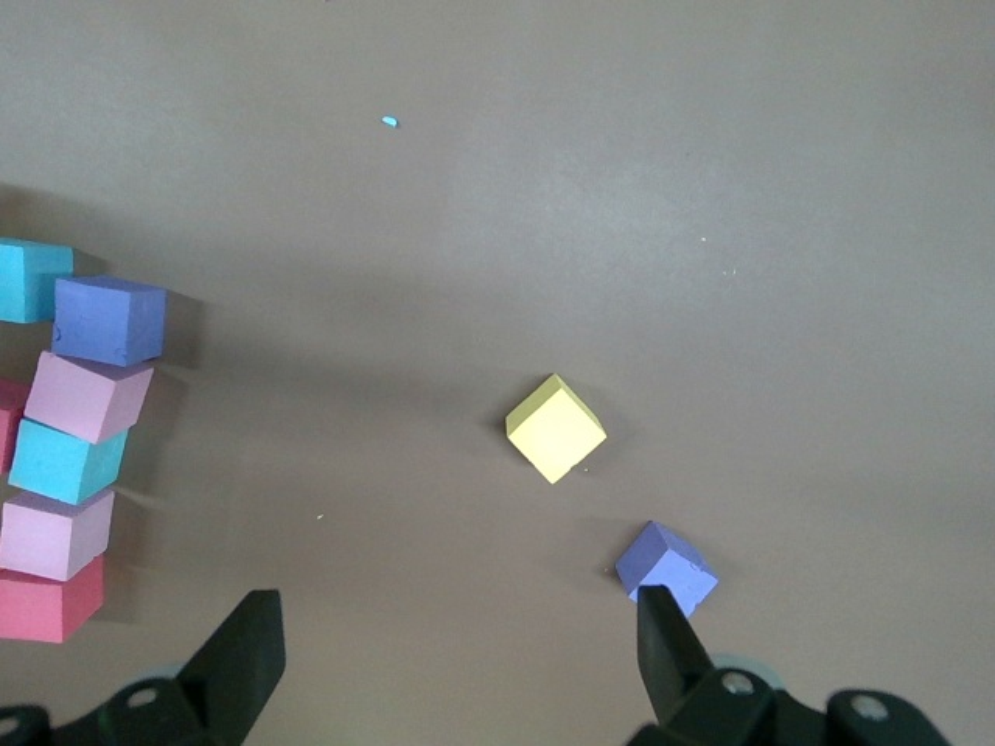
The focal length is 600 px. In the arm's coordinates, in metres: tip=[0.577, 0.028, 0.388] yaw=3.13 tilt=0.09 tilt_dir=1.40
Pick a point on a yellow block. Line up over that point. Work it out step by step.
Yellow block: pixel (554, 428)
Where the gripper would land: (490, 354)
Gap right in the image ≈ 0.053 m
Gap up in the image ≈ -0.053 m
Image right, in the arm's axes = (cos(yaw), sin(yaw)) = (cos(3.13), sin(3.13)) = (-1.000, 0.012)
Image up, in the arm's axes = (-sin(yaw), cos(yaw)) = (-0.012, -1.000)
Move = gap right * image right + gap up * image up = 0.053 * (-1.000, 0.012) + (-0.053) * (-0.012, -1.000) = (-0.052, 0.054) m
New position = tip + move = (0.577, 0.028) + (-0.052, 0.054) = (0.525, 0.082) m
Length of the move = sqrt((-0.052)^2 + 0.054^2) = 0.075 m
Lined up before moving (within 0.02 m)? 0.075 >= 0.02, so no
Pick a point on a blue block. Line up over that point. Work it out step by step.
Blue block: pixel (109, 317)
Where the gripper would land: (490, 354)
Gap right in the image ≈ -0.304 m
Gap up in the image ≈ 0.044 m
Image right, in the arm's axes = (cos(yaw), sin(yaw)) = (cos(3.13), sin(3.13)) = (-1.000, 0.012)
Image up, in the arm's axes = (-sin(yaw), cos(yaw)) = (-0.012, -1.000)
Move = gap right * image right + gap up * image up = -0.304 * (-1.000, 0.012) + 0.044 * (-0.012, -1.000) = (0.303, -0.048) m
New position = tip + move = (0.577, 0.028) + (0.303, -0.048) = (0.880, -0.020) m
Length of the move = sqrt(0.303^2 + (-0.048)^2) = 0.307 m
Lined up before moving (within 0.02 m)? 0.307 >= 0.02, so no
